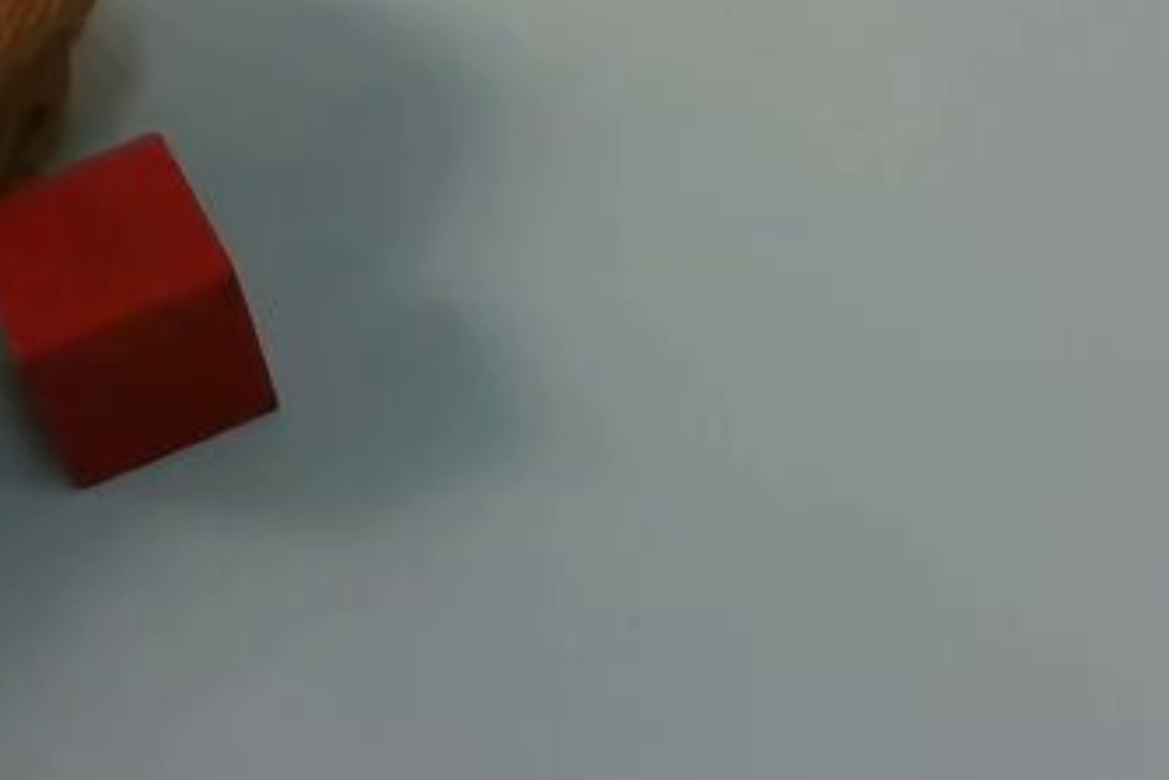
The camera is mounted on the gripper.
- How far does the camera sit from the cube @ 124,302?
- 448 mm
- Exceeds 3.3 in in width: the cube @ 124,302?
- nope
